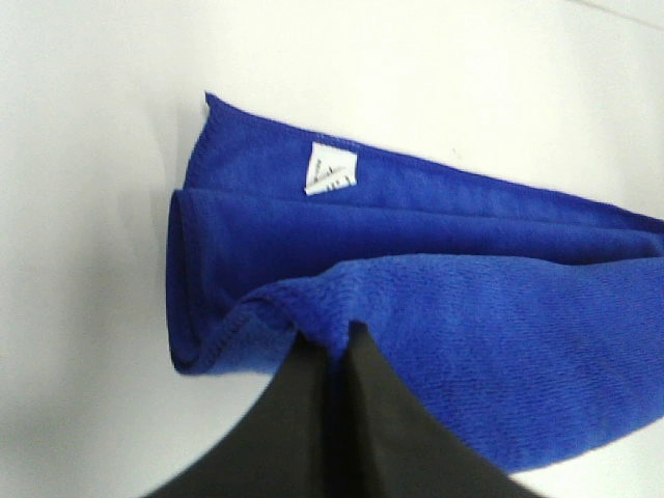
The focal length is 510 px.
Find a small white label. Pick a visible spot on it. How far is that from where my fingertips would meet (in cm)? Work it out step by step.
Where the fingertips would meet: pixel (329, 360), depth ≈ 12.1 cm
Small white label: pixel (333, 165), depth ≈ 25.6 cm
Ahead = object depth - fingertip depth = 25.6 - 12.1 = 13.5 cm
Right of the fingertips ≈ 0.2 cm
Down from the fingertips ≈ -6.2 cm
Distance = sqrt(ahead^2 + right^2 + down^2) = sqrt(13.5^2 + 0.2^2 + (-6.2)^2) = 14.9 cm
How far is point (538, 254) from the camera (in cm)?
30.0
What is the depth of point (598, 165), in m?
0.36
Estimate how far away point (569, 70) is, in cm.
36.4
